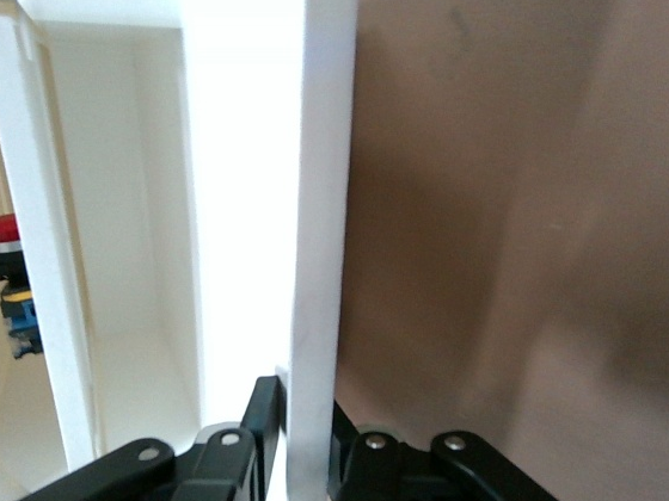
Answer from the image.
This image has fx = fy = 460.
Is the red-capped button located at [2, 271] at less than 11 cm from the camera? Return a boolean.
false
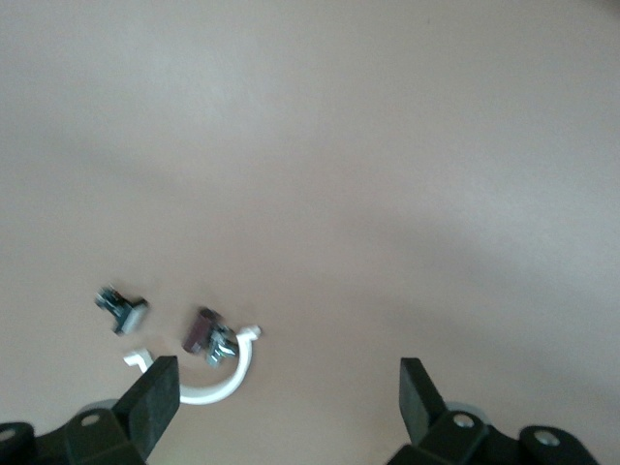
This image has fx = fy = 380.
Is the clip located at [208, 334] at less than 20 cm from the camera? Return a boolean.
false
